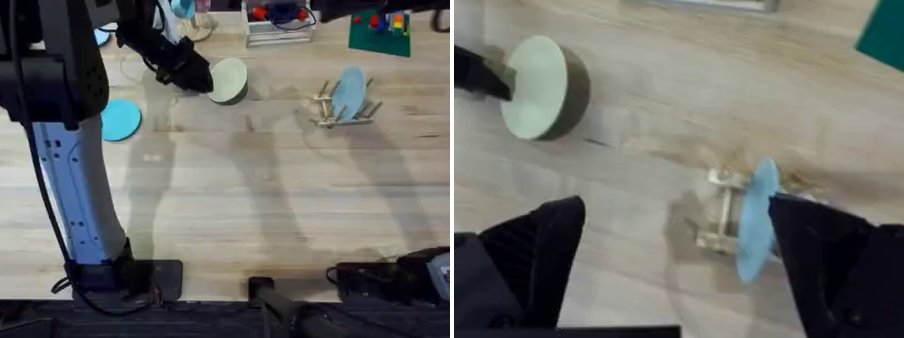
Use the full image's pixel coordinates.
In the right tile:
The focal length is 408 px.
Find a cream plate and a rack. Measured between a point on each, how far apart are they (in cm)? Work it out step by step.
Cream plate: pixel (536, 87), depth ≈ 45.3 cm
Rack: pixel (727, 219), depth ≈ 43.9 cm
Gap across the image ≈ 25.6 cm
Depth gap = 45.3 - 43.9 = 1.4 cm
Distance = sqrt(gap across the image^2 + depth gap^2) = sqrt(25.6^2 + 1.4^2) = 25.6 cm
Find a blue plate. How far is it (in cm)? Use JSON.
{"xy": [758, 219], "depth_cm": 37.2}
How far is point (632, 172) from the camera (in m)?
0.463
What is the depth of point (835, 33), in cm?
45.1
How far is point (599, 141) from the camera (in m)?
0.470
